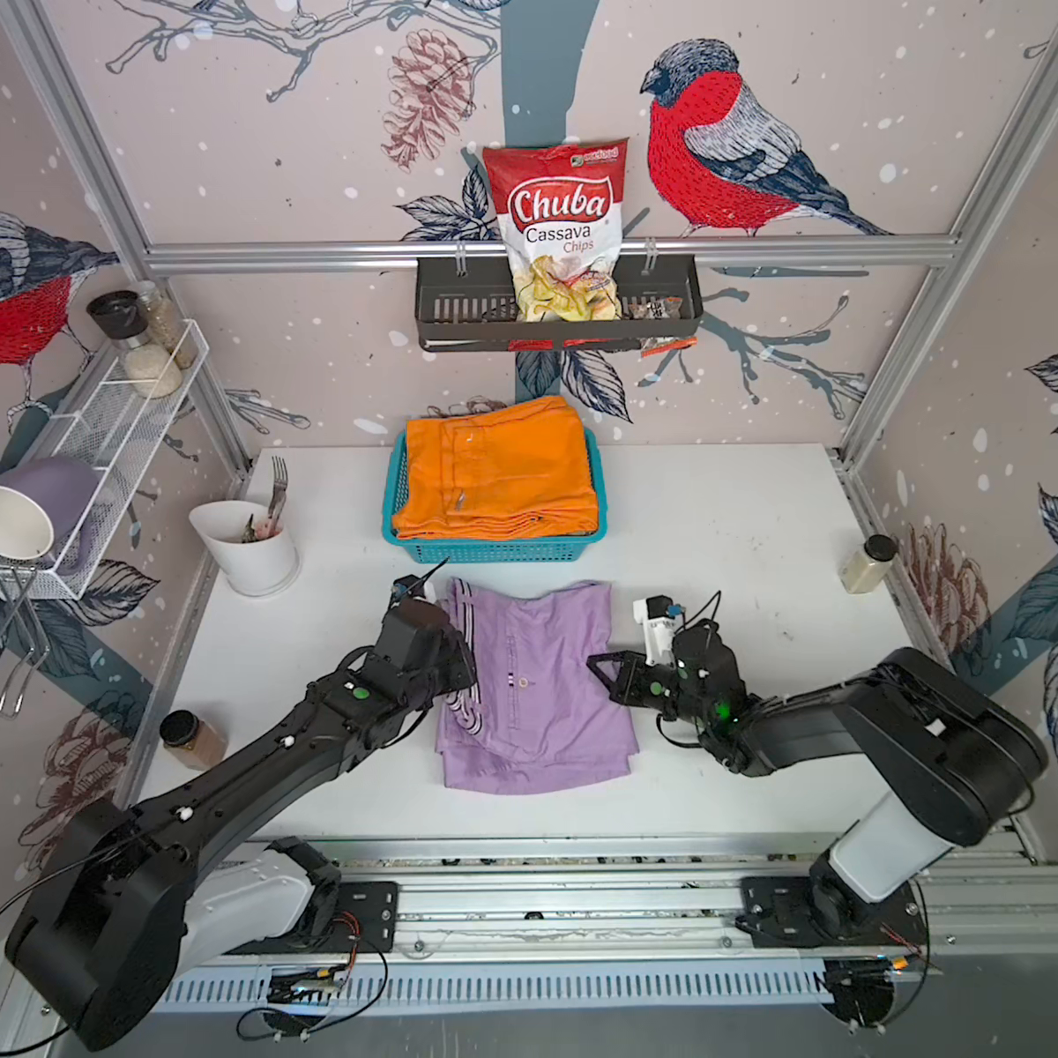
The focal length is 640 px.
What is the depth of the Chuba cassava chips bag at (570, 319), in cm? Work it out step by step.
Physical size ≈ 13.9 cm
Opposite edges: (520, 320), (620, 318)
Apparent size = sqrt((620 - 520)^2 + (320 - 318)^2) = 100 px
Distance from the camera = focal length * physical size / apparent size = 640 * 13.9 / 100 = 89.0 cm
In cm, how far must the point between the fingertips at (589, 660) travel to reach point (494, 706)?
15.1
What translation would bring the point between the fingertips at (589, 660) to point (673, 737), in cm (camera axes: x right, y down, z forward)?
9.1, 6.9, -11.1
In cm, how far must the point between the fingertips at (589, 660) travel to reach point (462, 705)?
20.4
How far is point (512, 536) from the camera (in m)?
0.971
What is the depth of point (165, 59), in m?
0.783
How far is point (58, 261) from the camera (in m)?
0.813
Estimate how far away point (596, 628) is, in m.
0.927
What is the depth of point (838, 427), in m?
1.244
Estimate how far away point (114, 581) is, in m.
0.914
